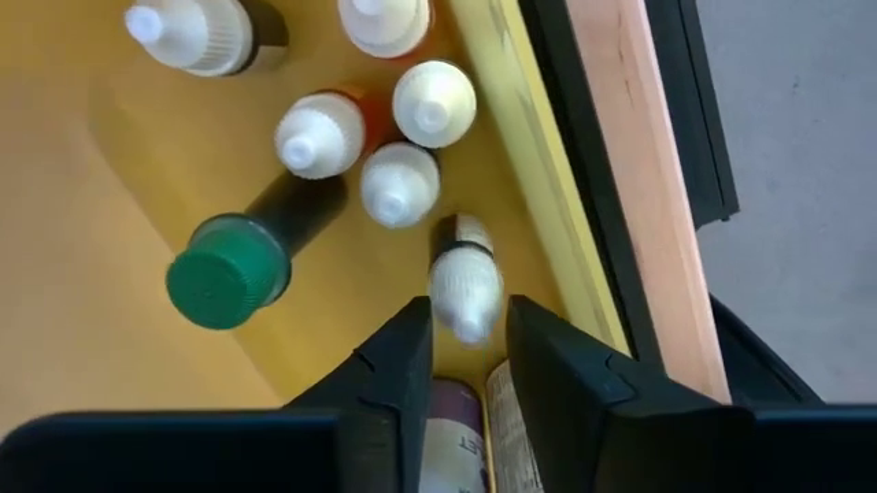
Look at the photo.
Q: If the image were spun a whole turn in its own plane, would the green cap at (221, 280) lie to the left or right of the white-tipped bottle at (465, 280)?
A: left
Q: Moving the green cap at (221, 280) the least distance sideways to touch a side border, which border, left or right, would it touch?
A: left
